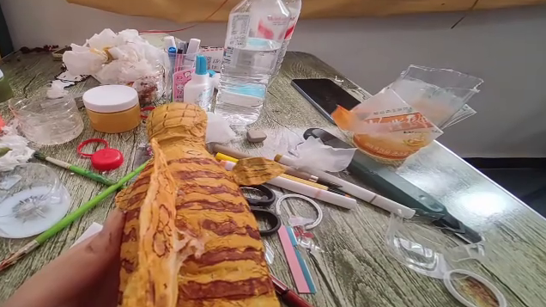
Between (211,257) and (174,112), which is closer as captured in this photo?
(211,257)

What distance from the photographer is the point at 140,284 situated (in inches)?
2.89

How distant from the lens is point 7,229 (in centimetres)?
17.4

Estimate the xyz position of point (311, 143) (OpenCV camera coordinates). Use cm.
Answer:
(3.8, -1.5, 30.9)

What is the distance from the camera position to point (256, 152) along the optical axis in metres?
0.327

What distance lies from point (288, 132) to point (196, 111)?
8.18 inches

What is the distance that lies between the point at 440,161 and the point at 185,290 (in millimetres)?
364

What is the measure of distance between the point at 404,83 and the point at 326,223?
0.706 feet

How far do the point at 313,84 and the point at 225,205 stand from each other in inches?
16.77

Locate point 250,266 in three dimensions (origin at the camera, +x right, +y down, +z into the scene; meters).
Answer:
(-0.010, 0.056, 0.115)

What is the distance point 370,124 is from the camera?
0.326 meters

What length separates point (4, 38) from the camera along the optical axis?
39.0 cm

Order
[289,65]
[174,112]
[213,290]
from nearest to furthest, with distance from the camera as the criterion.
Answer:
1. [213,290]
2. [174,112]
3. [289,65]

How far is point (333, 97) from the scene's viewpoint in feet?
1.511

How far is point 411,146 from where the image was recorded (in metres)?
0.346

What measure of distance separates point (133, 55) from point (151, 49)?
0.104 feet

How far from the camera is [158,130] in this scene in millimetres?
160

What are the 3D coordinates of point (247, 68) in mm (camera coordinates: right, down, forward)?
(-26, -127, 303)

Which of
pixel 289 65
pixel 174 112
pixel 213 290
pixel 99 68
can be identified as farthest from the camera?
pixel 289 65

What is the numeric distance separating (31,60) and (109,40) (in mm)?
300

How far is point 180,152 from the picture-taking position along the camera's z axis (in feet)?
0.470

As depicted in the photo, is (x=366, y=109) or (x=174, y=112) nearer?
(x=174, y=112)
